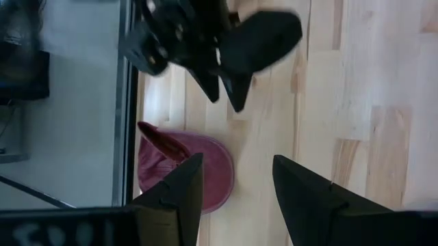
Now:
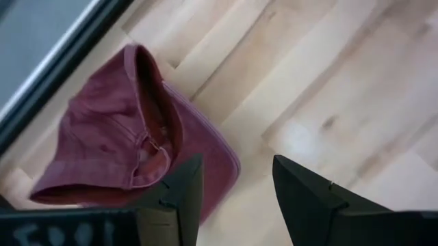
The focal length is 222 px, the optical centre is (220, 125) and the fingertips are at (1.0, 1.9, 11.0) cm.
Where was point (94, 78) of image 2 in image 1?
[140, 153]
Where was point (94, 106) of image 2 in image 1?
[146, 166]
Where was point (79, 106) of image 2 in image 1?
[140, 171]
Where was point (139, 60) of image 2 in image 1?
[141, 127]
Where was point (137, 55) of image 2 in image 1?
[139, 126]
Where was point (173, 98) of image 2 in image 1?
[171, 134]
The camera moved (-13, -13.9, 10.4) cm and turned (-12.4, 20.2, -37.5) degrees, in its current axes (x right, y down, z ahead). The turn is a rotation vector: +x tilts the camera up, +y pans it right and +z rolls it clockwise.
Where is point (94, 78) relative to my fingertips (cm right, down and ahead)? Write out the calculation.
In image 1: (140, 153)
Lens distortion: small
Corrected for the turn = (140, 153) rotated by (12.4, -20.2, 37.5) degrees = (53, 11)
Disparity in y = 11 - 78 = -67 px
Pixels from centre = 11 - 125 = -114 px
Depth = (focal length * move down - pixels from centre * move ahead) / disparity = (222 * (-13.9) - (-114) * 10.4) / (-67) = (-3085.8 - (-1185.6)) / (-67) = -1900.2 / (-67) = 28.4 cm
Right of the camera ≈ -16.3 cm
Down from the camera ≈ -6.0 cm
From the fingertips = (right, down, depth) - fingertips = (-16.3, -6.0, 28.4) - (1.0, 1.9, 11.0) = (-17.3, -7.9, 17.4) cm
Is that point where the fingertips would close? no
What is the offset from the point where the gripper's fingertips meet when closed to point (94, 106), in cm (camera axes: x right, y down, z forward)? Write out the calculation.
In image 1: (146, 166)
Lens distortion: small
Corrected for the turn = (146, 166) rotated by (12.4, -20.2, 37.5) degrees = (51, 29)
Disparity in y = 29 - 106 = -77 px
Pixels from centre = 29 - 125 = -96 px
Depth = (focal length * move down - pixels from centre * move ahead) / disparity = (222 * (-13.9) - (-96) * 10.4) / (-77) = (-3085.8 - (-998.4)) / (-77) = -2087.4 / (-77) = 27.1 cm
Right of the camera ≈ -15.6 cm
Down from the camera ≈ -2.4 cm
From the fingertips = (right, down, depth) - fingertips = (-15.6, -2.4, 27.1) - (1.0, 1.9, 11.0) = (-16.6, -4.3, 16.1) cm
Is that point where the fingertips would close? no
